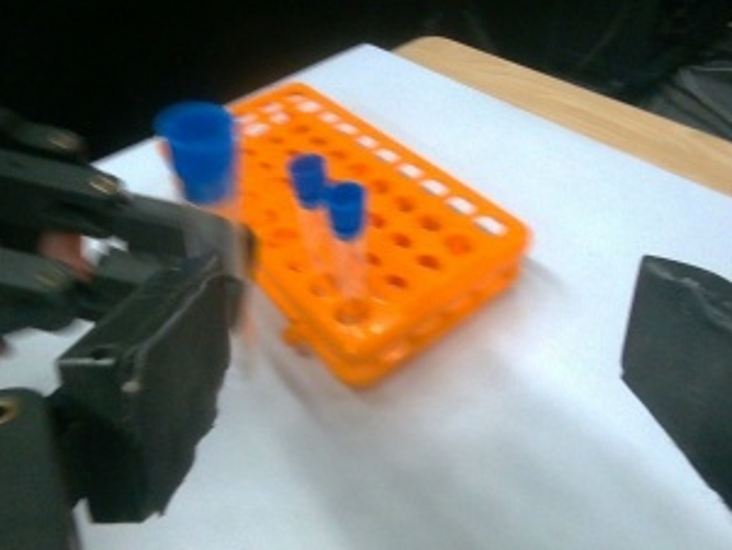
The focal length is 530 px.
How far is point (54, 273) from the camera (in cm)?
12.9
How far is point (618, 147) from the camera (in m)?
0.434
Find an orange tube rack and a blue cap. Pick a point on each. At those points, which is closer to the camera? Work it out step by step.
Orange tube rack: pixel (448, 242), depth ≈ 28.1 cm
Blue cap: pixel (193, 125), depth ≈ 12.7 cm
Compare the depths: 12.7 < 28.1
Closer to the camera: blue cap
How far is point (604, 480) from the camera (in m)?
0.231
